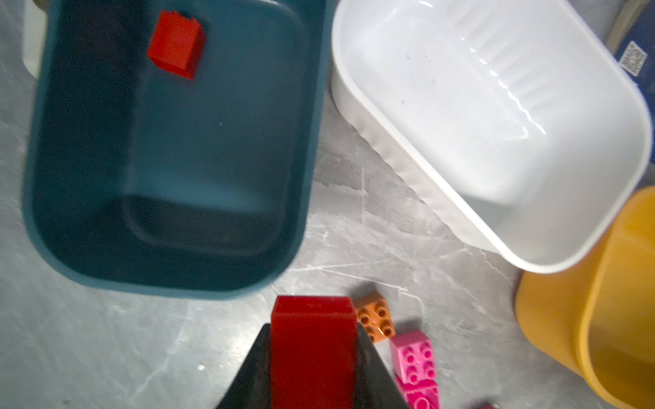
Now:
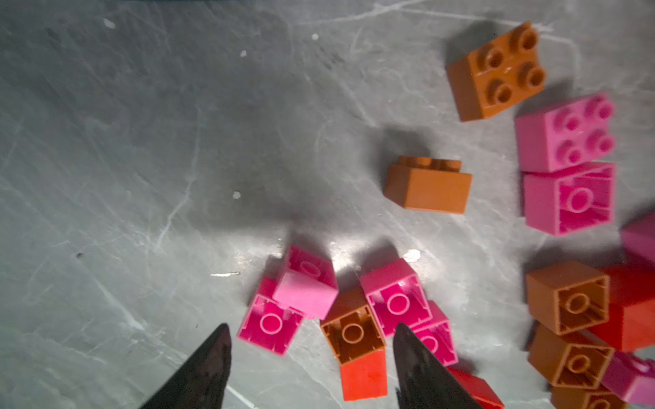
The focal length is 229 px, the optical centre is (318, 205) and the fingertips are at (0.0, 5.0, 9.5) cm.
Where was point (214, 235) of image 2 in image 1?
[176, 395]
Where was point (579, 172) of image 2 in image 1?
[417, 389]
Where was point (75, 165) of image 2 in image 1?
[91, 334]
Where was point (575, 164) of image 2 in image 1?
[415, 383]
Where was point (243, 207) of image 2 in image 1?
[204, 376]
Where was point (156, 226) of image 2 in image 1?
[135, 384]
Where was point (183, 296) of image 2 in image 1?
out of view
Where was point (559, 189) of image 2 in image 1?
[407, 398]
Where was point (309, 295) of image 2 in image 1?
out of view
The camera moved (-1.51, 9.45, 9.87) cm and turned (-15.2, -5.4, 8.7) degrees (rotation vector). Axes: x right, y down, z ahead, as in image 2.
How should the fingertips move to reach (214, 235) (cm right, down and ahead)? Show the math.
Same point in image 1: (176, 395)
Lens distortion: small, but non-square pixels can throw off triangulation
Depth by eye ~ 14.7 cm
Right of the camera = (x - centre x) * depth / focal length = (214 - 318) * 14.7 / 229 = -6.7 cm
Down from the camera = (y - centre y) * depth / focal length = (235 - 205) * 14.7 / 229 = 1.9 cm
Offset = (right, down, depth) - fingertips = (-6.7, 1.9, 14.7) - (0.0, 5.0, 9.5) = (-6.7, -3.1, 5.2) cm
Is that point where the fingertips would close? no
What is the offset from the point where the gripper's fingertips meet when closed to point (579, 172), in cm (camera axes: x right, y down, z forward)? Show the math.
Same point in image 1: (417, 389)
Lens distortion: small
With the camera's turn undone = (417, 389) rotated by (15.2, 5.4, -8.7) degrees = (447, 295)
Shift in x = 447 - 579 = -132 px
Pixels from centre = 447 - 318 = 129 px
Depth = (focal length * move right - pixels from centre * move ahead) / shift = (229 * (-1.51) - 129 * 9.87) / (-132) = (-345.79 - 1273.23) / (-132) = -1619.02 / (-132) = 12.3 cm
Right of the camera = (x - centre x) * depth / focal length = (579 - 318) * 12.3 / 229 = 14.0 cm
Down from the camera = (y - centre y) * depth / focal length = (172 - 205) * 12.3 / 229 = -1.8 cm
Offset = (right, down, depth) - fingertips = (14.0, -1.8, 12.3) - (0.0, 5.0, 9.5) = (14.0, -6.8, 2.8) cm
Is that point where the fingertips would close? no
